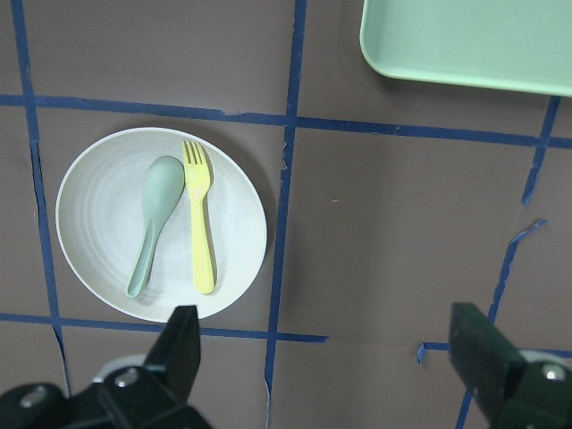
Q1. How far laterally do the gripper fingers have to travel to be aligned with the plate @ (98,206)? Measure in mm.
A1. 205 to the left

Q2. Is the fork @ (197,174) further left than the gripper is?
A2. yes

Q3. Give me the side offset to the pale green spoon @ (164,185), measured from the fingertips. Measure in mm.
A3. 138 to the left

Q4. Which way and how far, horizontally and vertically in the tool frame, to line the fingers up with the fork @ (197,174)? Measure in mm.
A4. 106 to the left, 26 up

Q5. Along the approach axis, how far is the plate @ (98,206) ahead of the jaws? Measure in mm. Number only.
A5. 243

